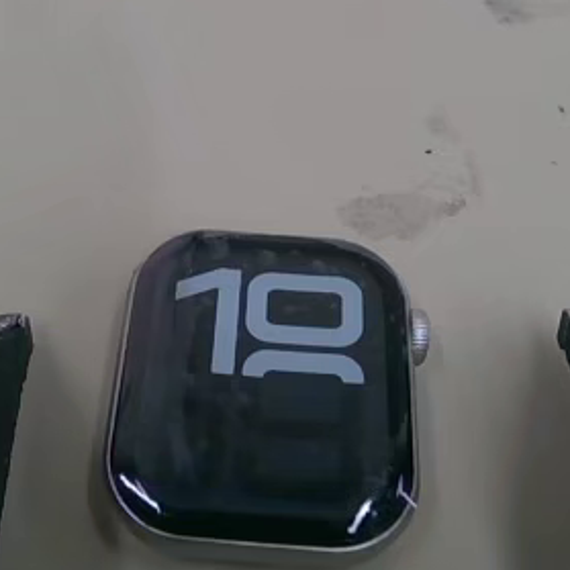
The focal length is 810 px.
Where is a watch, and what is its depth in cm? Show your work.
Position in the image: (262, 438)
Edge pixels: (255, 558), (277, 236)
Apparent size = √((277 - 255)² + (558 - 236)²) = 323 px
Physical size ≈ 4.1 cm
Distance = focal length × physical size / apparent size = 810 × 4.1 / 323 = 10.3 cm
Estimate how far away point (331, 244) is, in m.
0.110
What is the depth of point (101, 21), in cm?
14.0
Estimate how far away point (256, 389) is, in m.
0.097
